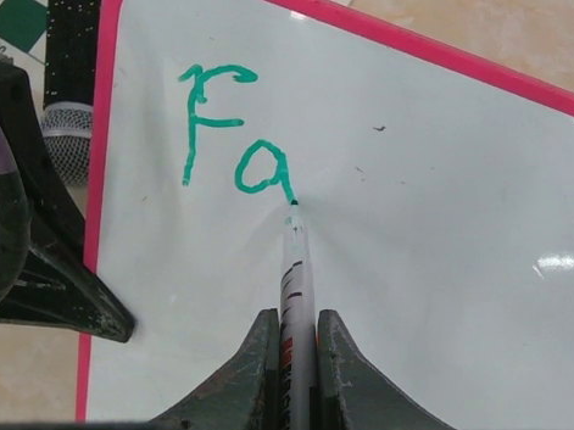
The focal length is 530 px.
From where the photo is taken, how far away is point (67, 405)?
0.333m

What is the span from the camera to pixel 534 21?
1.384ft

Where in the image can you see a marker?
[295, 262]

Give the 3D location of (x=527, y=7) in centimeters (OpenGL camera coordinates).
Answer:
(19.5, 16.8, -42.4)

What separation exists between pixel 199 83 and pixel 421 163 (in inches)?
3.13

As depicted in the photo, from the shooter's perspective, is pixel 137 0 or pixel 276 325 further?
pixel 137 0

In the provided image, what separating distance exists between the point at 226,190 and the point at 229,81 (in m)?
0.041

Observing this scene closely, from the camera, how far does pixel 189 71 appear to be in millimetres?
180

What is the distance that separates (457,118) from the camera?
16.9cm

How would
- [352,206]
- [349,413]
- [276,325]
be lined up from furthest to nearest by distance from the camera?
1. [352,206]
2. [276,325]
3. [349,413]

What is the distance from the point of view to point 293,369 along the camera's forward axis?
9.8 cm

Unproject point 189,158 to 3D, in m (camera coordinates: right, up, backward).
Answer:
(-0.035, 0.020, -0.196)

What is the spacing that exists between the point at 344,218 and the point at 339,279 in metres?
0.029

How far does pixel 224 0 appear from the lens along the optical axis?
16.6cm

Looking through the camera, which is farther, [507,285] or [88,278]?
[88,278]

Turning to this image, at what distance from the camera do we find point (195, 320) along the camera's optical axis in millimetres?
238

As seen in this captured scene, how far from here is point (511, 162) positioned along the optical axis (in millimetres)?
172
